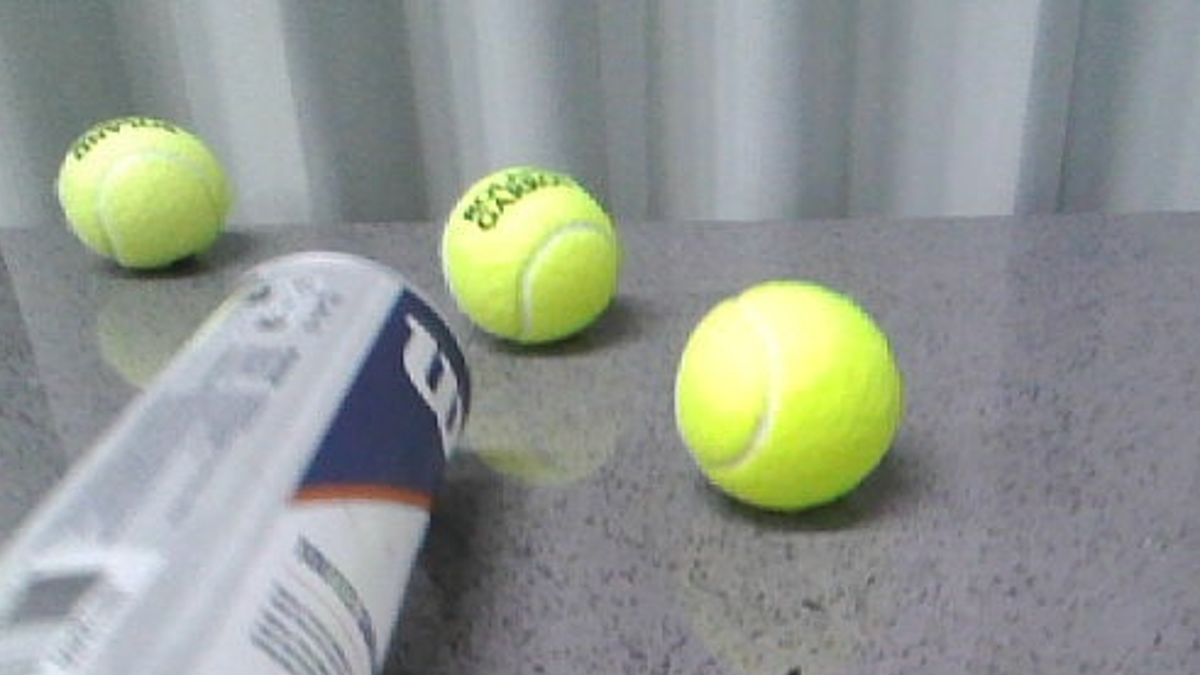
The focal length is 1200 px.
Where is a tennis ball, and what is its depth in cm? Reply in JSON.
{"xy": [788, 377], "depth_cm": 33.1}
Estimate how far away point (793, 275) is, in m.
0.560
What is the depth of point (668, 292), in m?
0.537
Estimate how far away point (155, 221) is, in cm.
52.7
